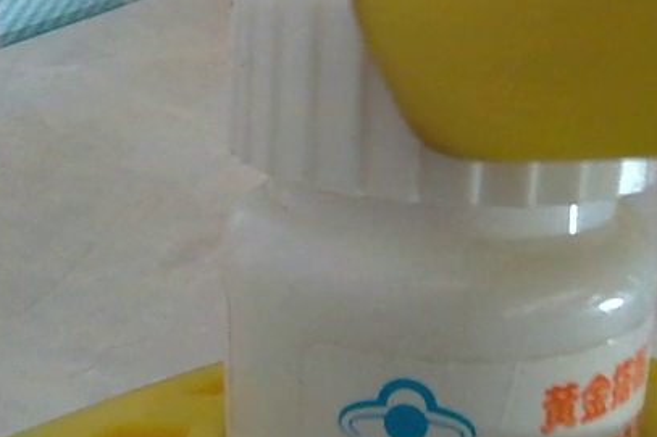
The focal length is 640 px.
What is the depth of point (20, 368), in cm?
25.1
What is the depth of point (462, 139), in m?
0.042
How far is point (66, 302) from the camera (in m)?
0.276
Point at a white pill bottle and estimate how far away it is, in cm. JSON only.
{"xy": [425, 353], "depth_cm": 5.0}
